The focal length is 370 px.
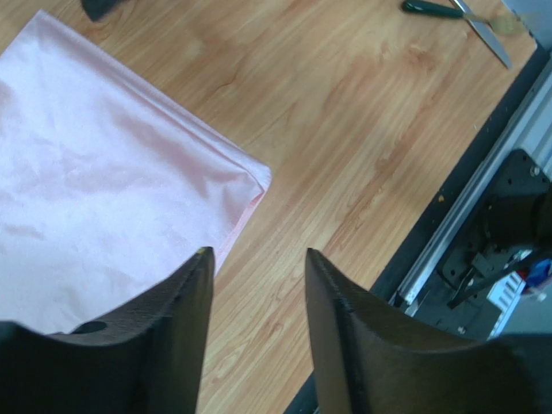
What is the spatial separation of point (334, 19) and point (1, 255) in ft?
1.288

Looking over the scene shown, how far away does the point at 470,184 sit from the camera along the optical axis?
17.84 inches

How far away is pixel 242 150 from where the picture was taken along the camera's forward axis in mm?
362

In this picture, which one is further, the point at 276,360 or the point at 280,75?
the point at 280,75

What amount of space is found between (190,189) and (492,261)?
0.352 m

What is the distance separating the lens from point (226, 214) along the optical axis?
0.351 metres

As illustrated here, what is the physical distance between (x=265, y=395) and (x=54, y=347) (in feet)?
1.166

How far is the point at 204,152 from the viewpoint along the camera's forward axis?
0.349 metres

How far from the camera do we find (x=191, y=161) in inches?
13.54

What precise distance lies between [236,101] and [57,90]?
157mm

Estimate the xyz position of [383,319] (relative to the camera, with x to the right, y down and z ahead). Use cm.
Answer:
(2.4, 2.5, 8.3)

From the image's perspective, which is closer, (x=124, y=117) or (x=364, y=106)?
(x=124, y=117)

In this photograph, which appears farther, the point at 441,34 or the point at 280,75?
the point at 441,34

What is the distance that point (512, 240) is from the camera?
0.411 m

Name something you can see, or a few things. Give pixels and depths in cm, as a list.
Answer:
- napkin [61, 190]: 30.5 cm

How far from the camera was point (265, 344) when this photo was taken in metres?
0.353

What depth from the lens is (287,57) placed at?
1.265ft

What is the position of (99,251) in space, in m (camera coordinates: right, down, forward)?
(-0.150, 0.038, 0.311)
